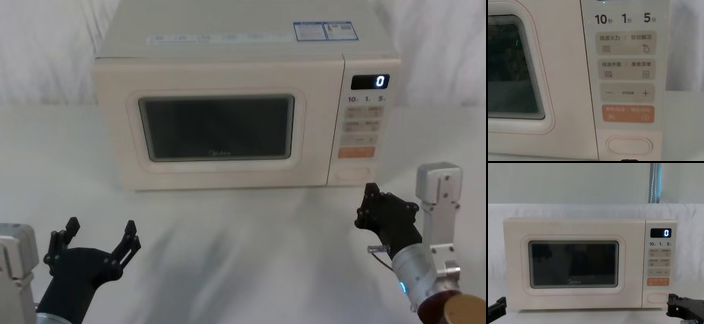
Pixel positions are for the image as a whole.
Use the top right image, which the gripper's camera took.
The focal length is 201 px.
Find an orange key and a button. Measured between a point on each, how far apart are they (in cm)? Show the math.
Orange key: at (628, 114), depth ≈ 22.7 cm
Button: at (629, 145), depth ≈ 24.7 cm
Offset in the image plane ≈ 4.1 cm
Depth offset = 24.7 - 22.7 = 2.0 cm
Total distance = √(offset in the image plane² + depth offset²) = √(4.1² + 2.0²) = 4.6 cm
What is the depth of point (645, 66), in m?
0.200
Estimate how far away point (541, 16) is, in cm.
19.1
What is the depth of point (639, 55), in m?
0.195
